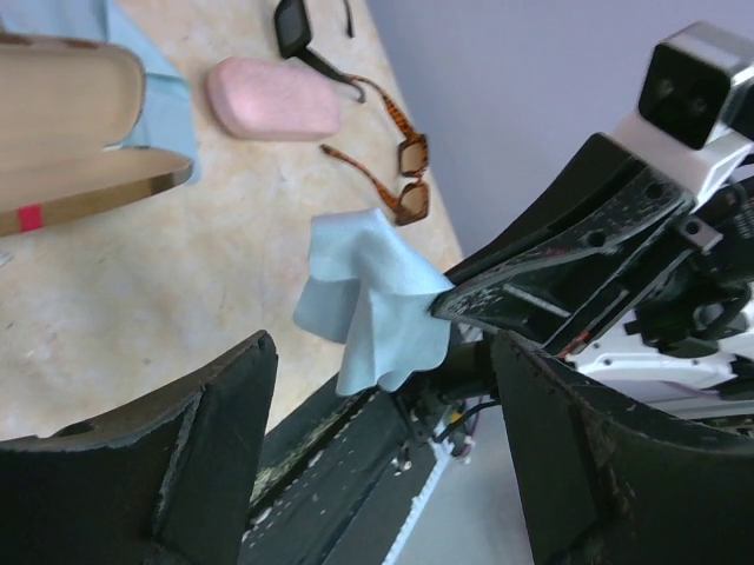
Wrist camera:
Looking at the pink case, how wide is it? Around 66 mm, I'd say.
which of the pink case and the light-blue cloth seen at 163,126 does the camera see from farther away The pink case lies farther out.
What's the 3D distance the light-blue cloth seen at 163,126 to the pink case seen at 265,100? About 88 mm.
